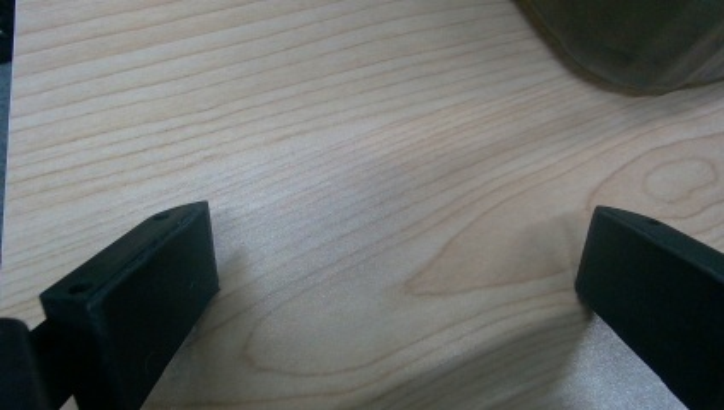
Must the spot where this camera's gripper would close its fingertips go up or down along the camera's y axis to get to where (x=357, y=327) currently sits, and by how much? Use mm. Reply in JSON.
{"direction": "down", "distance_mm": 30}

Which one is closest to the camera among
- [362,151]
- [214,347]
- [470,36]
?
[214,347]

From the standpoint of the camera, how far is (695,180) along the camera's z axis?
0.379ft

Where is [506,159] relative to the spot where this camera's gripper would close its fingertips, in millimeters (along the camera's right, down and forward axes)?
(35, -16, 5)

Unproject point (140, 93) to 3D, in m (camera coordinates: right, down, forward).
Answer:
(-0.076, -0.038, 0.126)

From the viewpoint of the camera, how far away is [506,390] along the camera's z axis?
9.0cm

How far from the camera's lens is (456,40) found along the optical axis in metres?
0.138

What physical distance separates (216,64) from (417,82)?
7.2cm

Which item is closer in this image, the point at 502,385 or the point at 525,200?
the point at 502,385

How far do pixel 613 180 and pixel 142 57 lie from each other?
0.542 ft

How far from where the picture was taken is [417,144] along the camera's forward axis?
4.65 inches

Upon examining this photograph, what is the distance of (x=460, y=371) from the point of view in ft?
0.301

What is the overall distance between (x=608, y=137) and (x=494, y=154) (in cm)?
4.0

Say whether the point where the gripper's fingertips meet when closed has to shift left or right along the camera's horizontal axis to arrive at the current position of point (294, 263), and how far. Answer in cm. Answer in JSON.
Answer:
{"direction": "left", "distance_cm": 2.9}

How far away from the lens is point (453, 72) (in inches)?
5.16

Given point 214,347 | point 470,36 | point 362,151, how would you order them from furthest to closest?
point 470,36
point 362,151
point 214,347

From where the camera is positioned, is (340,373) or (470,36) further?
(470,36)

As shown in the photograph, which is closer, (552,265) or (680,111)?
(552,265)

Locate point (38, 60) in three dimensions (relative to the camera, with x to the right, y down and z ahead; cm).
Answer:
(-11.6, -5.2, 13.2)

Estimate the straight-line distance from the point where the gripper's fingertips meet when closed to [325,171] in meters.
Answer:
0.025

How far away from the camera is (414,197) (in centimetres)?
11.0

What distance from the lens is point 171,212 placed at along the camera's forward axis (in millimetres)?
79

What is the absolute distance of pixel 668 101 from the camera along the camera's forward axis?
12.8 cm

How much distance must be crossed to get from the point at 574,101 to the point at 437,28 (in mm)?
56

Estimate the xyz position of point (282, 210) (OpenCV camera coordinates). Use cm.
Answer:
(-2.3, 0.2, 10.9)

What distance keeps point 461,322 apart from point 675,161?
0.089 m

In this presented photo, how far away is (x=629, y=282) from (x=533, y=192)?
0.043 meters
